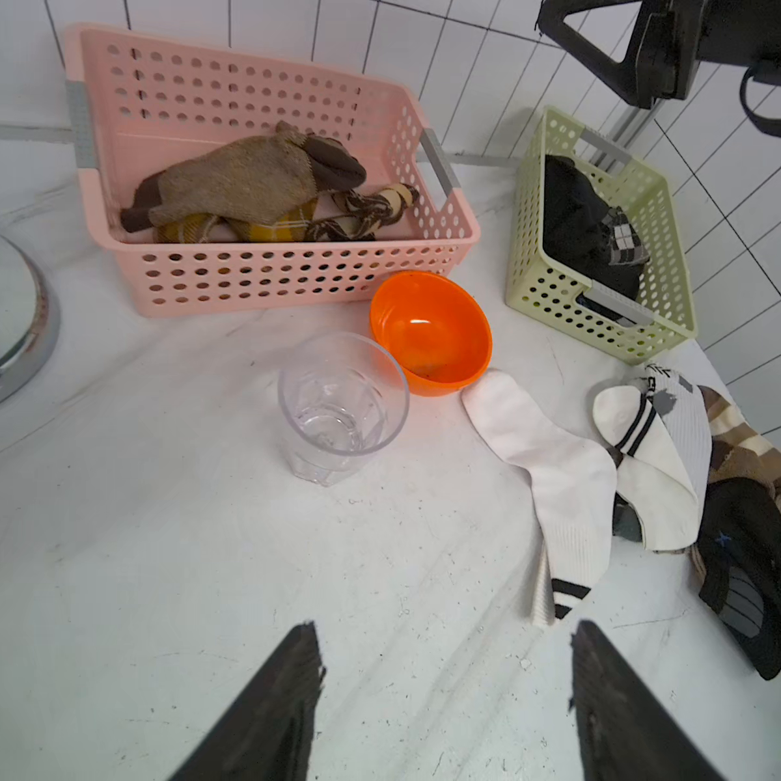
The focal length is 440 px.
Input: Suppose the white sock located at <567, 462> gets bumped rightward in the photo. Does that move it toward the centre?
Output: no
Input: If a printed copy of the photo were rotated by 180 degrees once, where would the white sock located at <567, 462> be, right or left?
Output: left
